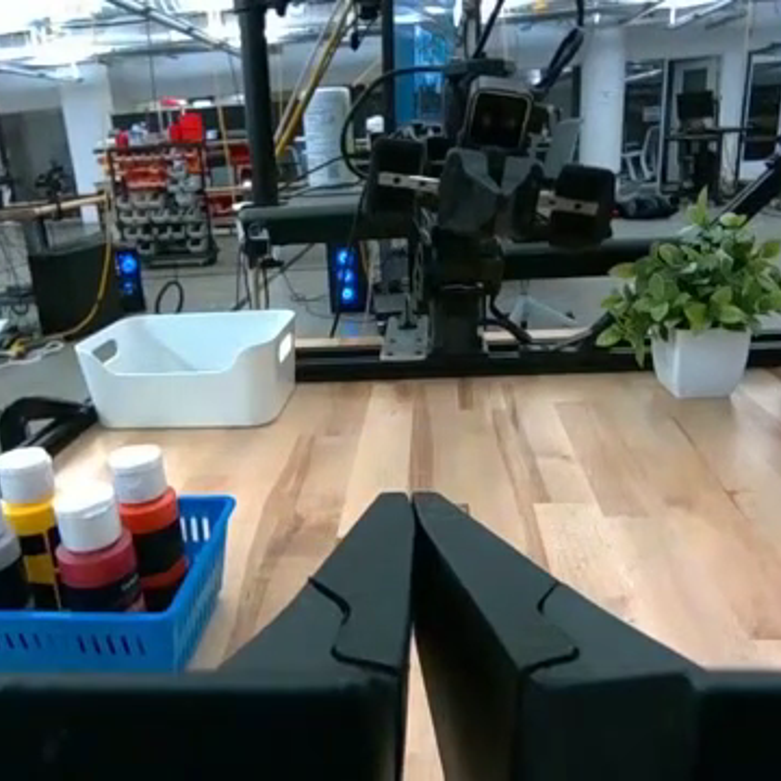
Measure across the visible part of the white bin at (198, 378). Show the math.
Physical size ≈ 20.1 cm
Opposite edges: (81, 368), (293, 368)
Size in pixels = 293 − 81 = 212 px
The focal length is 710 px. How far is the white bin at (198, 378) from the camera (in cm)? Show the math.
Depth = focal length × physical size ÷ size in pixels = 710 × 20.1 ÷ 212 = 67.3 cm
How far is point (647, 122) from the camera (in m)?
3.802
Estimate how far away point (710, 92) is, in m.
3.713
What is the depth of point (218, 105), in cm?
425.4
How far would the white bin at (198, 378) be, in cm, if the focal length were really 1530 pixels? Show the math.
Depth = focal length × physical size ÷ size in pixels = 1530 × 20.1 ÷ 212 = 145.1 cm
